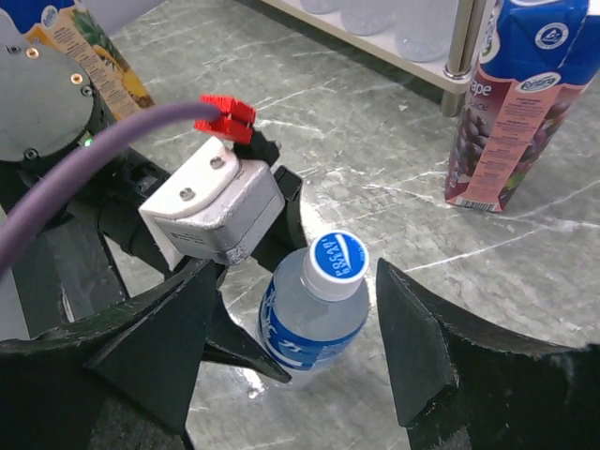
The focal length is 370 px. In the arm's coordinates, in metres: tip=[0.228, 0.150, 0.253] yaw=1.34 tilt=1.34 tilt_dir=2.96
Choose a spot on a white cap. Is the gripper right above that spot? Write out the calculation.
White cap: pixel (336, 260)
Going straight down, the gripper lands at: (311, 294)
Gap right in the image: about 0.015 m
Gap up in the image: about 0.012 m
Image right, in the arm's axes = (cos(yaw), sin(yaw)) = (cos(1.34), sin(1.34)) = (0.229, 0.973)
Image up, in the arm's axes = (-sin(yaw), cos(yaw)) = (-0.973, 0.229)
Move = gap right * image right + gap up * image up = 0.015 * (0.229, 0.973) + 0.012 * (-0.973, 0.229) = (-0.008, 0.017) m
Target = tip + move = (0.228, 0.150) + (-0.008, 0.017) = (0.220, 0.167) m
Distance to move = sqrt((-0.008)^2 + 0.017^2) = 0.019 m
Lined up (within 0.02 m)? 0.019 < 0.02, so yes
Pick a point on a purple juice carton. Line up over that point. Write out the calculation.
Purple juice carton: pixel (538, 63)
Going straight down, the gripper lands at: (311, 294)
Gap right in the image: about 0.143 m
Gap up in the image: about 0.143 m
Image right, in the arm's axes = (cos(yaw), sin(yaw)) = (cos(1.34), sin(1.34)) = (0.229, 0.973)
Image up, in the arm's axes = (-sin(yaw), cos(yaw)) = (-0.973, 0.229)
Move = gap right * image right + gap up * image up = 0.143 * (0.229, 0.973) + 0.143 * (-0.973, 0.229) = (-0.106, 0.172) m
Target = tip + move = (0.228, 0.150) + (-0.106, 0.172) = (0.122, 0.322) m
Distance to move = sqrt((-0.106)^2 + 0.172^2) = 0.202 m
Already lined up (within 0.02 m)? 0.202 >= 0.02, so no
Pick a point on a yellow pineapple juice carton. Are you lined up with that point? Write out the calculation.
Yellow pineapple juice carton: pixel (61, 25)
Going straight down, the gripper lands at: (311, 294)
Gap right in the image: about -0.285 m
Gap up in the image: about 0.321 m
Image right, in the arm's axes = (cos(yaw), sin(yaw)) = (cos(1.34), sin(1.34)) = (0.229, 0.973)
Image up, in the arm's axes = (-sin(yaw), cos(yaw)) = (-0.973, 0.229)
Move = gap right * image right + gap up * image up = -0.285 * (0.229, 0.973) + 0.321 * (-0.973, 0.229) = (-0.378, -0.204) m
Target = tip + move = (0.228, 0.150) + (-0.378, -0.204) = (-0.150, -0.054) m
Distance to move = sqrt((-0.378)^2 + (-0.204)^2) = 0.430 m
Lined up (within 0.02 m)? 0.430 >= 0.02, so no
